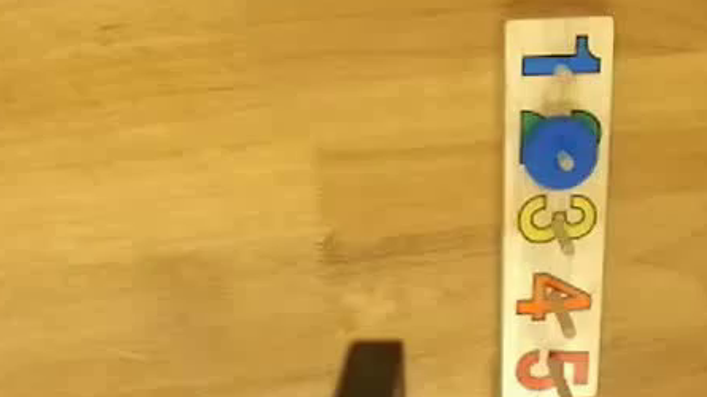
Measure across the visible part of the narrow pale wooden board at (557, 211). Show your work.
Physical size ≈ 5.7 cm
Edge pixels: (502, 210), (610, 212)
Size in pixels = √((610 − 502)² + (212 − 210)²) = 108 px
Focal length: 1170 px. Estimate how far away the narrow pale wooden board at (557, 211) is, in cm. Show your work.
Distance from the camera = focal length × physical size ÷ size in pixels = 1170 × 5.7 ÷ 108 = 61.8 cm
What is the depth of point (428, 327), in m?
0.626
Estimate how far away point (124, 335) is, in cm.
59.5
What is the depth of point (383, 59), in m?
0.559
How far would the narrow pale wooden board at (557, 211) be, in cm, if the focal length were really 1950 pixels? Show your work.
Distance from the camera = focal length × physical size ÷ size in pixels = 1950 × 5.7 ÷ 108 = 102.9 cm
